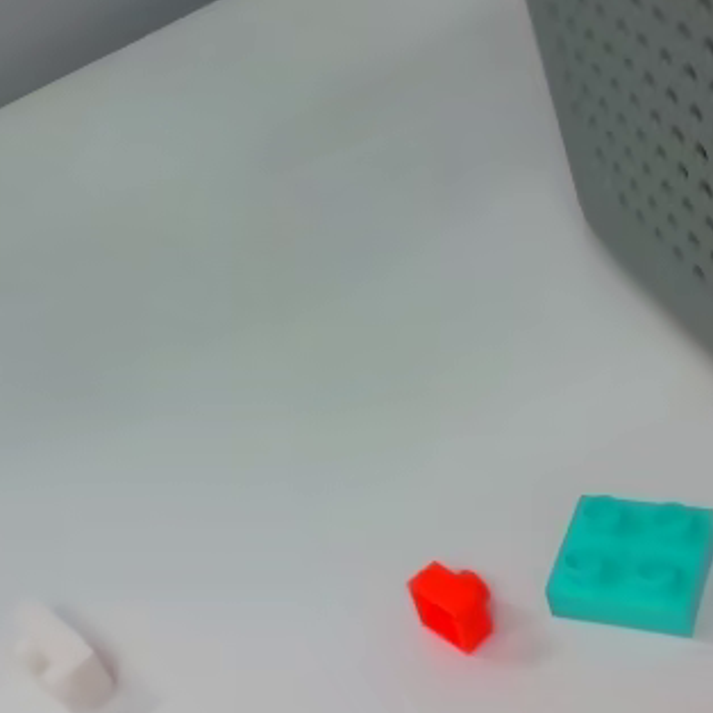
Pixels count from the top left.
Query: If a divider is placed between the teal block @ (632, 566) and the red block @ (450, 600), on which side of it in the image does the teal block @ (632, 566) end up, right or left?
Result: right
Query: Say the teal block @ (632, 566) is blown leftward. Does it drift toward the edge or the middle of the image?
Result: the middle
